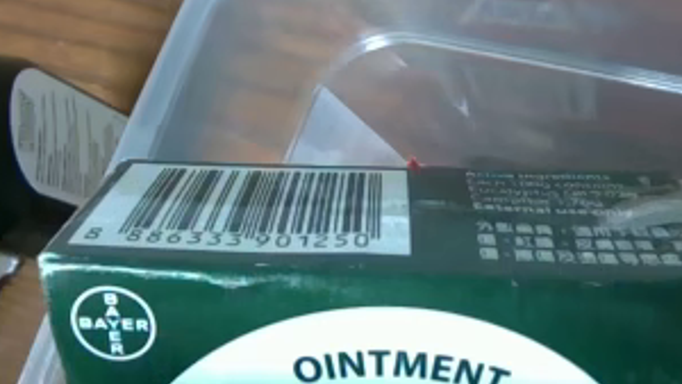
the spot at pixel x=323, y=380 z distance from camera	0.06 m
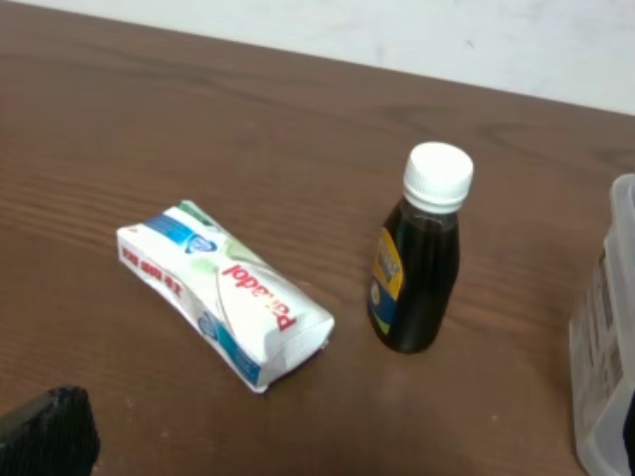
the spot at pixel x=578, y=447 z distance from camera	0.26 m
